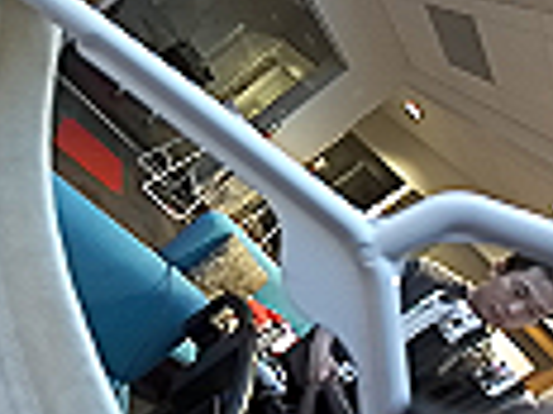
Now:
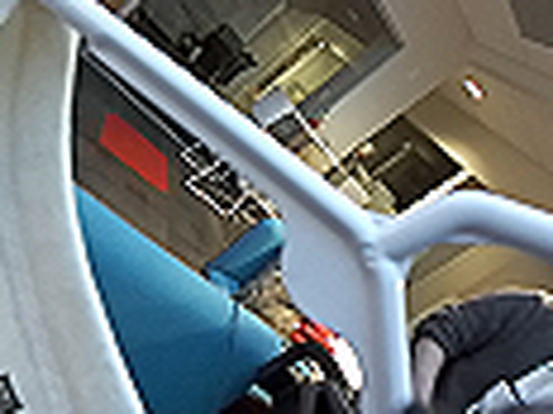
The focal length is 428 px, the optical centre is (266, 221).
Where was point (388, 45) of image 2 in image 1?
[335, 65]
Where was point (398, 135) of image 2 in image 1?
[348, 151]
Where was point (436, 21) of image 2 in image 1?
[378, 47]
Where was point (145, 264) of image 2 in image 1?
[92, 230]
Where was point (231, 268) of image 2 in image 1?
[175, 259]
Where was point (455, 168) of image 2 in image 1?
[398, 183]
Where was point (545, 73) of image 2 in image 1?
[471, 97]
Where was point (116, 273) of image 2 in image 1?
[67, 236]
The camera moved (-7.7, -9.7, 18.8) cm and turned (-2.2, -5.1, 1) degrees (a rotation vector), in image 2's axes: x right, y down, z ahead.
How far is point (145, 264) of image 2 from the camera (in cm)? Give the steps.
Match in image 1: (92, 230)
Lens distortion: small
Corrected for the turn = (92, 230) rotated by (2.2, 5.1, -1) degrees = (135, 216)
Shift in y = 216 − 264 = -48 px
Pixels from centre = 216 − 221 = -5 px
Depth = (focal length × move down − pixels from centre × move ahead) / shift = (428 × (-9.7) − (-5) × 18.8) / (-48) = (-4151.6 − (-94)) / (-48) = -4057.6 / (-48) = 84.5 cm
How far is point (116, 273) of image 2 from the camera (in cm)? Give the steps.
Match in image 1: (67, 236)
Lens distortion: small
Corrected for the turn = (67, 236) rotated by (2.2, 5.1, -1) degrees = (112, 222)
Shift in y = 222 − 273 = -51 px
Pixels from centre = 222 − 221 = 1 px
Depth = (focal length × move down − pixels from centre × move ahead) / shift = (428 × (-9.7) − 1 × 18.8) / (-51) = (-4151.6 − 18.8) / (-51) = -4170.4 / (-51) = 81.8 cm
